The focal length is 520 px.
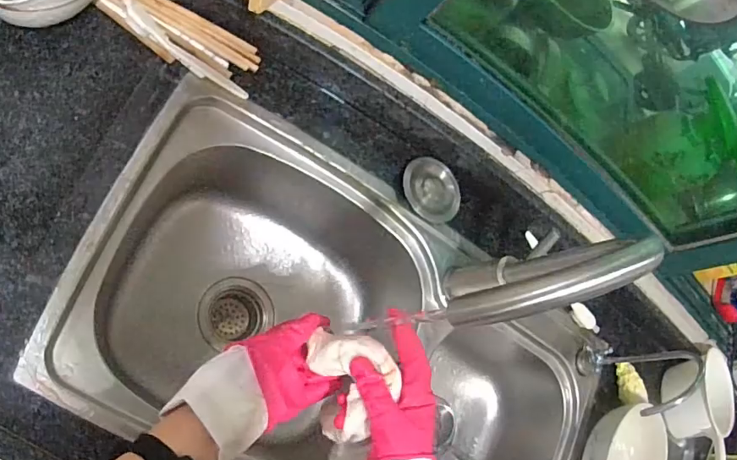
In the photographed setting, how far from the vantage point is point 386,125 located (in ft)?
2.084

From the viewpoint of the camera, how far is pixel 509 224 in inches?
27.65

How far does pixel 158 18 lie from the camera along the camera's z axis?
52.8 cm

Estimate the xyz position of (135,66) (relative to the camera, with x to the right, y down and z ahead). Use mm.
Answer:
(-249, -188, 515)

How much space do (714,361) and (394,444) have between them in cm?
66.2

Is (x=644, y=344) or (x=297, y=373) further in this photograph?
(x=644, y=344)

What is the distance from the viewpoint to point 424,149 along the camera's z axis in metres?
0.647

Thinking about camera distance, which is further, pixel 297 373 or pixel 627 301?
pixel 627 301

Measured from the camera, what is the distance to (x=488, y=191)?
0.675 meters

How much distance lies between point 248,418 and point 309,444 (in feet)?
0.911

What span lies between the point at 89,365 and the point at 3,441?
117 millimetres

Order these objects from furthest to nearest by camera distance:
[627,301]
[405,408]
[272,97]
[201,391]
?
[627,301] > [272,97] > [405,408] > [201,391]

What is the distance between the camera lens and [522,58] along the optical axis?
589 millimetres

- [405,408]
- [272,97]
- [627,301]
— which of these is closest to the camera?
[405,408]

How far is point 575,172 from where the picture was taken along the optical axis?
0.639 m

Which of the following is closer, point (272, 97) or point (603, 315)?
point (272, 97)

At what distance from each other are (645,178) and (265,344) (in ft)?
2.095

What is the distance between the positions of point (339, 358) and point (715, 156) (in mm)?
587

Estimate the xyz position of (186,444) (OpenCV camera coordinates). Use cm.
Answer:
(-13.1, 15.5, 33.8)

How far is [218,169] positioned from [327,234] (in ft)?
0.561

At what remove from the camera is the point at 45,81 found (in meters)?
0.463

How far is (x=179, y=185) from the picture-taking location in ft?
2.097

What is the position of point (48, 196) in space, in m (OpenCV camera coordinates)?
(-0.311, -0.042, 0.442)
